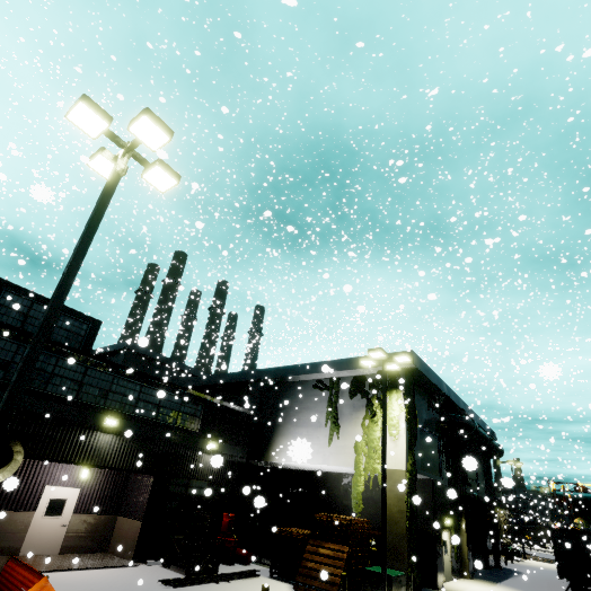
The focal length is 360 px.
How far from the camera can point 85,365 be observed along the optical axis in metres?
15.3

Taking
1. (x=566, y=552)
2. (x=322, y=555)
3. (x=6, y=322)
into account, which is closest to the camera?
(x=322, y=555)

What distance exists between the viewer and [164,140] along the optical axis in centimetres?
786

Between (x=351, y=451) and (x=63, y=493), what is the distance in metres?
13.6

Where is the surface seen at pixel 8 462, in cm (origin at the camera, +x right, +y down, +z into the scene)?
(-700, 414, 852)

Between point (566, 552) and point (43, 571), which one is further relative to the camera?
point (566, 552)

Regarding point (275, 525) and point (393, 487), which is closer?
point (393, 487)

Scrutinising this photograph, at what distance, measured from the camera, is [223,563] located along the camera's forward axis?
16929mm

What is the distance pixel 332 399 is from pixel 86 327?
45.9ft

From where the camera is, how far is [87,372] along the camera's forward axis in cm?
1527

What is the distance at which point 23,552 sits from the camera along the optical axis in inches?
533

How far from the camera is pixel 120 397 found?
1614 cm

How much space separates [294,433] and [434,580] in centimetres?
988

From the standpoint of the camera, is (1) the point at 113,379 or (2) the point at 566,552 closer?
(1) the point at 113,379

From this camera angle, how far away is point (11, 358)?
1327 cm

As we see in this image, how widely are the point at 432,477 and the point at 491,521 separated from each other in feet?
53.3

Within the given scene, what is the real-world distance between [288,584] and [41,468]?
37.8 feet

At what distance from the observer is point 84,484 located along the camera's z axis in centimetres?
1575

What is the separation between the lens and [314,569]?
15.2m

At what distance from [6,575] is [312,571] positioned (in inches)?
416

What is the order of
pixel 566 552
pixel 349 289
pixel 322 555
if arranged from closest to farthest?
1. pixel 349 289
2. pixel 322 555
3. pixel 566 552

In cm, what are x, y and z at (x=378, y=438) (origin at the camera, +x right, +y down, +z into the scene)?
(430, 751, 1833)

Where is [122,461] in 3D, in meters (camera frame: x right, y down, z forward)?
(-7.61, 7.42, 15.42)
